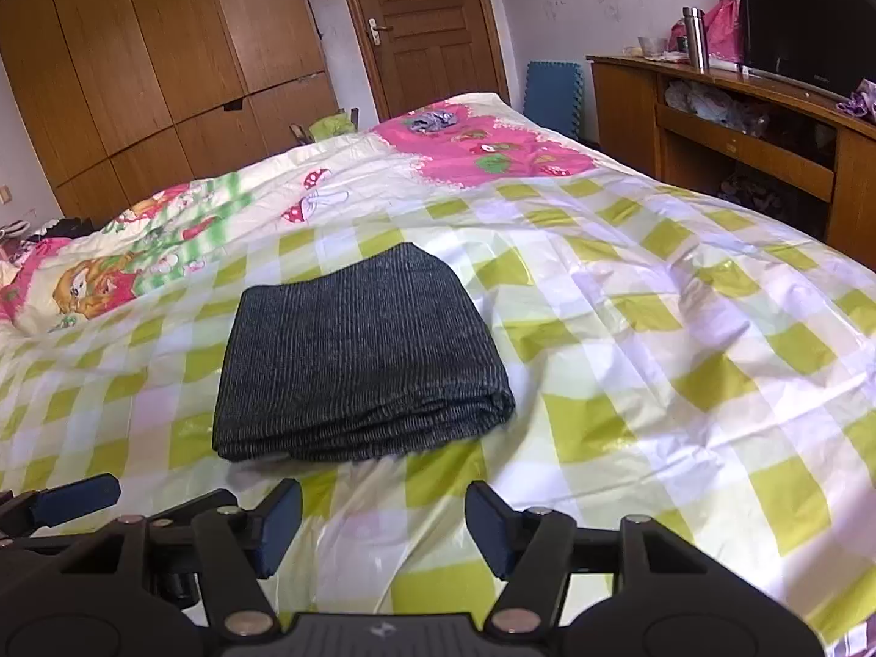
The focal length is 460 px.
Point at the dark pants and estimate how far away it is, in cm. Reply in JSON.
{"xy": [354, 362], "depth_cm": 36.1}
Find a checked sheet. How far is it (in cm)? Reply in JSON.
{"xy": [663, 362], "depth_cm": 30.2}
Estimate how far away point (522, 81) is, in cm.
232.4
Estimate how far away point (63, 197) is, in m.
1.977
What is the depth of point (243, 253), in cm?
65.7
